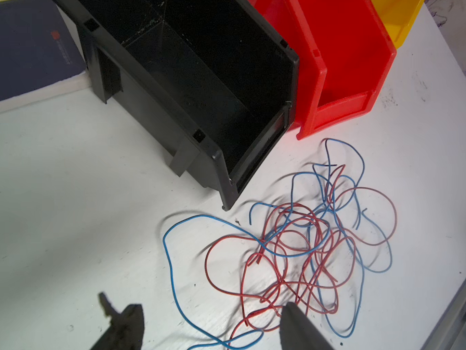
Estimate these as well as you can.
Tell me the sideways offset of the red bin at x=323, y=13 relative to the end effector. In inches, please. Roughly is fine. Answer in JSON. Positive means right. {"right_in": 5}
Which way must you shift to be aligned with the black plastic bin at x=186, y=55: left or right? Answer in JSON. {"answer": "left"}
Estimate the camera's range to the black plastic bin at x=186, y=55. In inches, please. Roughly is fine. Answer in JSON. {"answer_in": 10}
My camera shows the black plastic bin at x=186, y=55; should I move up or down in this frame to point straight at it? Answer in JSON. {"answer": "up"}
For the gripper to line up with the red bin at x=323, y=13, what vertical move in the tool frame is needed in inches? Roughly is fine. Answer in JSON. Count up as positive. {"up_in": 5}
